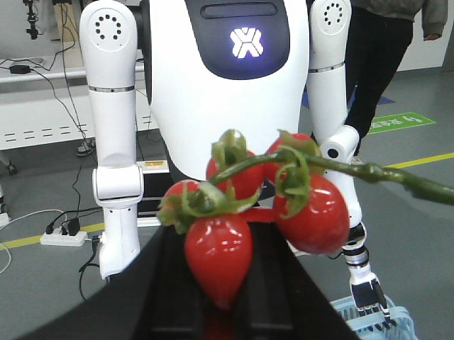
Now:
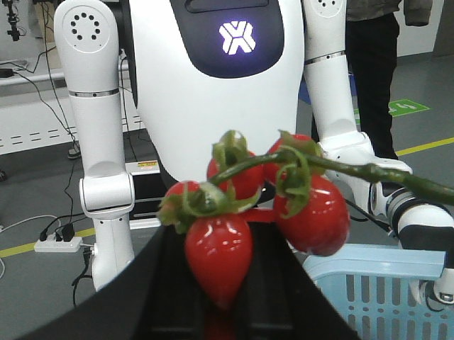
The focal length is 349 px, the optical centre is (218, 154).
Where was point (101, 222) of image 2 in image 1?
[111, 211]
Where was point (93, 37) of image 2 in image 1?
[115, 37]
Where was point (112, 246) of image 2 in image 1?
[120, 234]
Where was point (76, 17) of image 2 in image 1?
[101, 18]
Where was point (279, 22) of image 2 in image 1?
[286, 30]
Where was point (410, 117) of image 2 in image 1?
[415, 130]
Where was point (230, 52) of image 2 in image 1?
[239, 56]
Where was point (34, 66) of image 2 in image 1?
[50, 65]
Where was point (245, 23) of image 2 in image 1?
[254, 29]
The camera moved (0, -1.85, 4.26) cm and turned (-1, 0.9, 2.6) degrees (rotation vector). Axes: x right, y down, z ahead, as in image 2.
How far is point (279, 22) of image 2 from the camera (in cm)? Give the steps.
Match in image 1: (286, 30)
Lens distortion: small
With the camera's turn undone = (286, 30) rotated by (1, -0.9, -2.6) degrees = (275, 21)
Shift in x = 275 - 279 = -4 px, too small to triangulate
Estimated depth ≈ 56.4 cm
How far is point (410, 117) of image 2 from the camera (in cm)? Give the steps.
Match in image 1: (415, 130)
Lens distortion: small
With the camera's turn undone = (415, 130) rotated by (1, -0.9, -2.6) degrees = (407, 115)
Shift in x = 407 - 410 = -3 px, too small to triangulate
Estimated depth ≈ 298.5 cm
